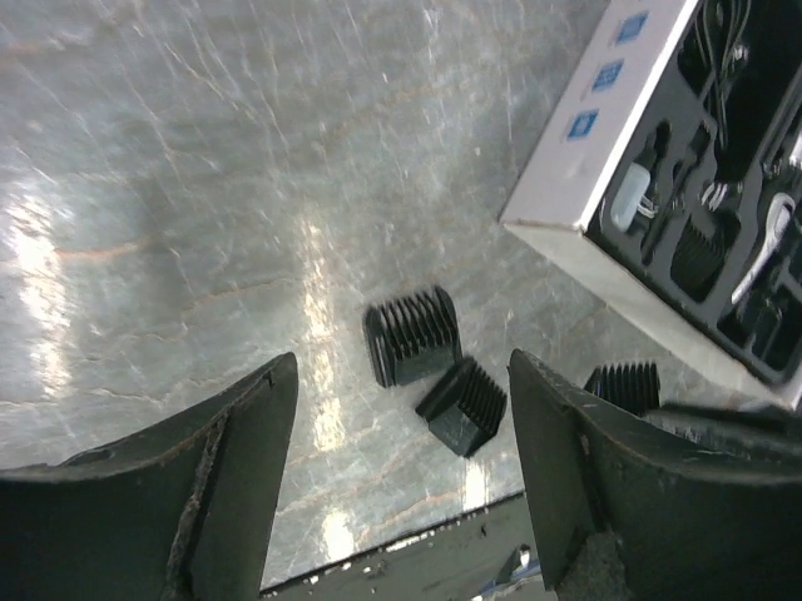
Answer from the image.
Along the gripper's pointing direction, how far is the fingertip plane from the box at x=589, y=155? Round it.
5 inches
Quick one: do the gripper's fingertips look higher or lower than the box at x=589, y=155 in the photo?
lower
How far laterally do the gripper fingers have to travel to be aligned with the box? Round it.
4 inches right
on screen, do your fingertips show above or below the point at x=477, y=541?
above
